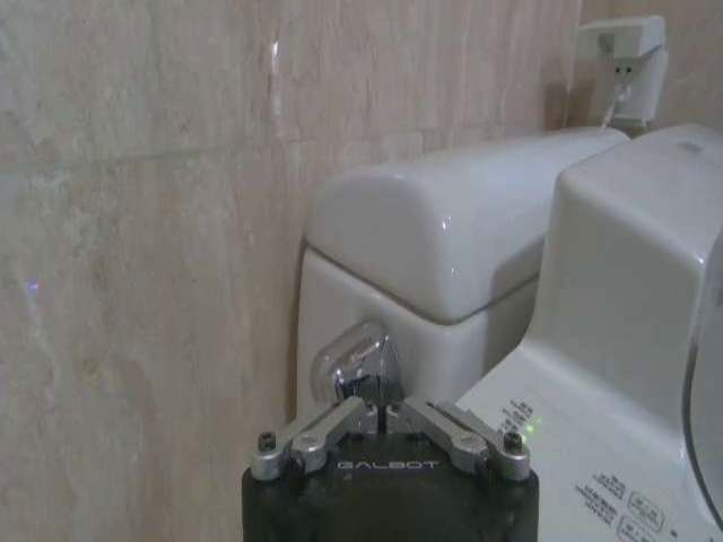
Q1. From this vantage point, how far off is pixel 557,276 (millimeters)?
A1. ~204 millimetres.

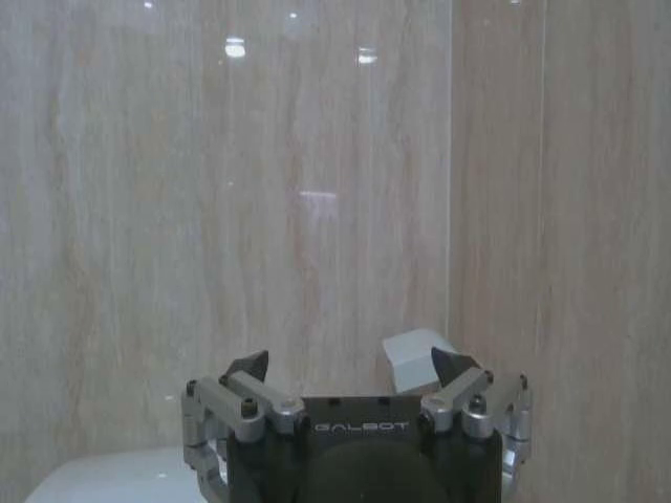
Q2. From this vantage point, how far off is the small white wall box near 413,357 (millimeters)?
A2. ~519 millimetres.

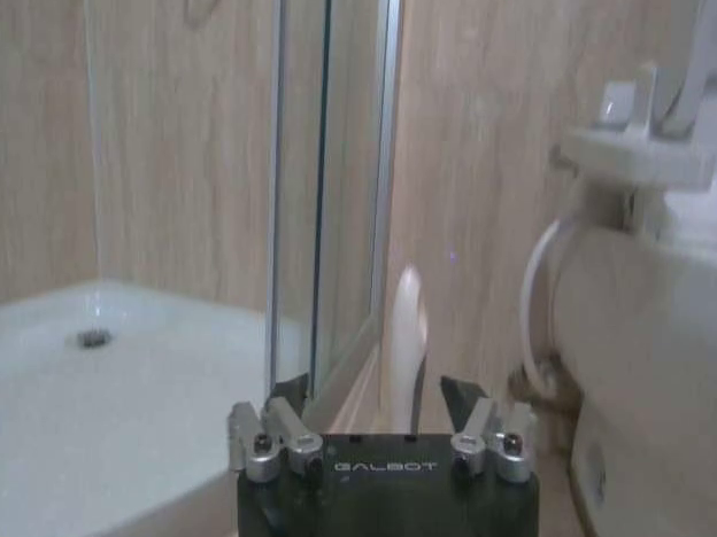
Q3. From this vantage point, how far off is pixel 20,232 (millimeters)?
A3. ~837 millimetres.

